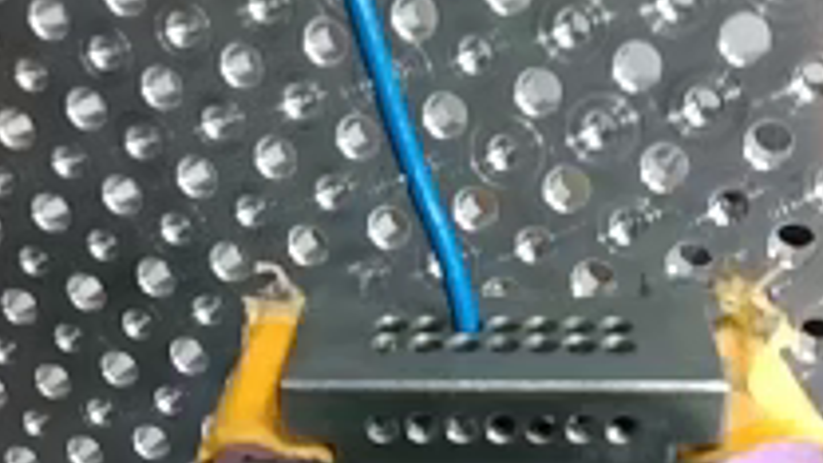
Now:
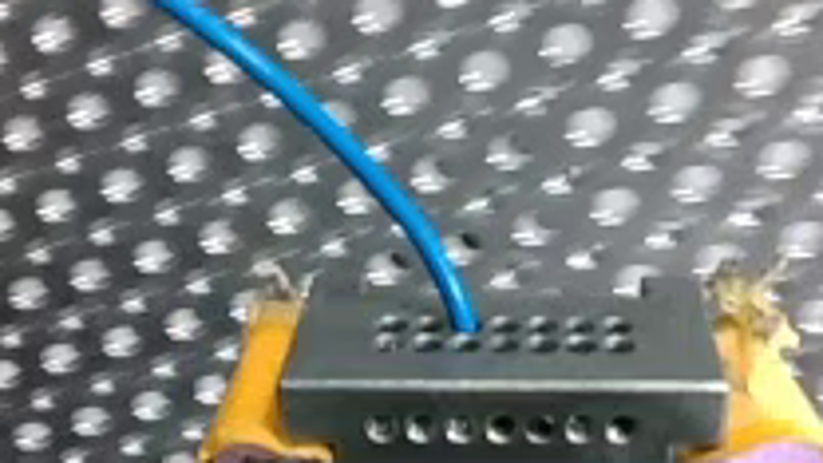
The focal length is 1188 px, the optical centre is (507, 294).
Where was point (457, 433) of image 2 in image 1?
moved
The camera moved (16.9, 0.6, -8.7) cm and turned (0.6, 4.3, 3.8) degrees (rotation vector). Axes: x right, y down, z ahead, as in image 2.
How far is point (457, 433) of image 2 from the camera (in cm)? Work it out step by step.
In image 1: it moved, so can't triangulate
Depth by eye ~ 11.3 cm
